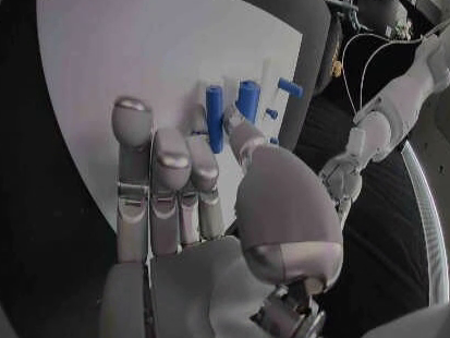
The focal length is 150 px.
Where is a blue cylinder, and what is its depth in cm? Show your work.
Position in the image: (246, 104)
Edge pixels: (237, 99), (258, 102)
Size in pixels = sqrt((258 - 237)**2 + (102 - 99)**2) = 21 px
Physical size ~ 2.2 cm
Distance = focal length * physical size / size in pixels = 150 * 2.2 / 21 = 15.7 cm
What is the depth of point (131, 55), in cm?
7.6
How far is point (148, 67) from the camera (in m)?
0.089
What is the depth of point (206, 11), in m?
0.099
